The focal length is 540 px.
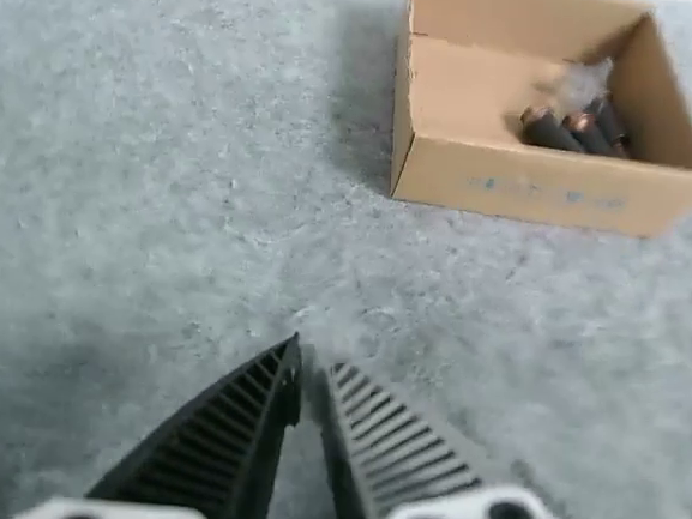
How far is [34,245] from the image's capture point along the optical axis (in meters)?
0.241

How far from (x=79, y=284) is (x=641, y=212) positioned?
275 millimetres

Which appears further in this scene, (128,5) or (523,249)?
(128,5)

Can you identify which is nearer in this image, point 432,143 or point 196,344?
point 196,344

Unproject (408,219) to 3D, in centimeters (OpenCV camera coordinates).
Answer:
(3.3, -2.1, 28.6)

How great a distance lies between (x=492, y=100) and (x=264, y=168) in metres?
0.157

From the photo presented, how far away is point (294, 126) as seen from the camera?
0.307 meters

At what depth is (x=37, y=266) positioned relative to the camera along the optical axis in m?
0.236

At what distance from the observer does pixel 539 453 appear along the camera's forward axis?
231mm

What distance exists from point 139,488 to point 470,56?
0.350 meters

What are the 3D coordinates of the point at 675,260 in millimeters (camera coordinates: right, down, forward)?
(181, 1, 303)

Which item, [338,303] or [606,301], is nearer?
[338,303]

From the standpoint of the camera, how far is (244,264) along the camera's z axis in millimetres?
255

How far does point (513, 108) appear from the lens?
1.136 feet

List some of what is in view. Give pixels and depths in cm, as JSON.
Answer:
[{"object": "box", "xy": [536, 189], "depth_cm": 27.6}]

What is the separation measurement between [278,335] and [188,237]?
0.214 ft

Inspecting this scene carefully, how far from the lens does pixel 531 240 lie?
0.293m

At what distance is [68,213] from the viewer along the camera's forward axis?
25.2 cm
